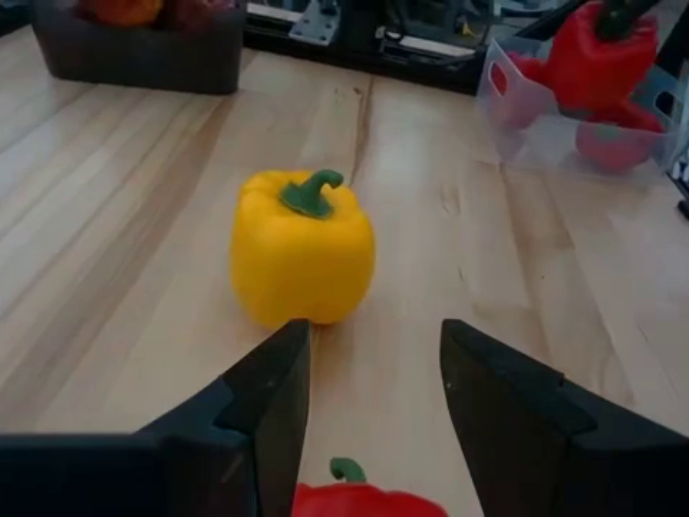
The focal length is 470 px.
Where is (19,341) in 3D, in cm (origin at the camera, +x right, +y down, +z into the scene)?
(-16.2, 4.1, 22.6)

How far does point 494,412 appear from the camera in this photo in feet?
0.255

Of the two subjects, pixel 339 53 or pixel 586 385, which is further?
pixel 339 53

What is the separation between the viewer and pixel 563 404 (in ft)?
0.218

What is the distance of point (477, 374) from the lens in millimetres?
84

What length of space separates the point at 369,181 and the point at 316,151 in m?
0.059

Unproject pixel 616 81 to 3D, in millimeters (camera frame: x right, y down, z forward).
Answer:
(230, -150, 395)

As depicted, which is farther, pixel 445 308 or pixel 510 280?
pixel 510 280

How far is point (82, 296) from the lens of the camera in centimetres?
25.3

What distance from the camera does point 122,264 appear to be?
0.901 feet

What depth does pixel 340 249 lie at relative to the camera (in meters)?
0.214

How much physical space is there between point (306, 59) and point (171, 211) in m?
0.331

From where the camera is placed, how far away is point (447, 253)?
337 mm

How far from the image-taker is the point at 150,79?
436 millimetres

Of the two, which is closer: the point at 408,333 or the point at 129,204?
the point at 408,333

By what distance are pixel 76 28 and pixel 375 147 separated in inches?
11.00

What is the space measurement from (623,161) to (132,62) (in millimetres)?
471
